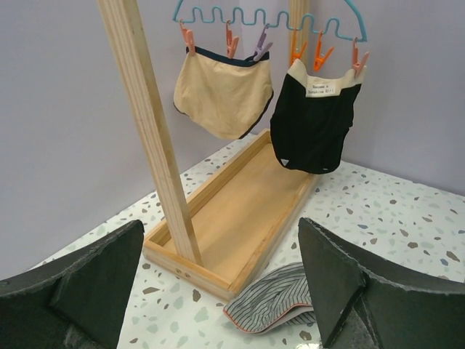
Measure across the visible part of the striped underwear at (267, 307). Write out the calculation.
Actual size ≈ 8.1 cm
Endpoints: (261, 278), (272, 328)
Size in the image = √((272 − 261)² + (328 − 278)²) = 51 px
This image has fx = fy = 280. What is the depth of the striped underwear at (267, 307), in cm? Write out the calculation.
Distance = focal length × actual size / size in the image = 280 × 8.1 / 51 = 44.5 cm
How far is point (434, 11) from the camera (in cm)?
55.3
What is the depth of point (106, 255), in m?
0.104
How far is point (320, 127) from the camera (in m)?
0.631
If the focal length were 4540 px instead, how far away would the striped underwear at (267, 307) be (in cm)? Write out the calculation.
Distance = focal length × actual size / size in the image = 4540 × 8.1 / 51 = 721.1 cm
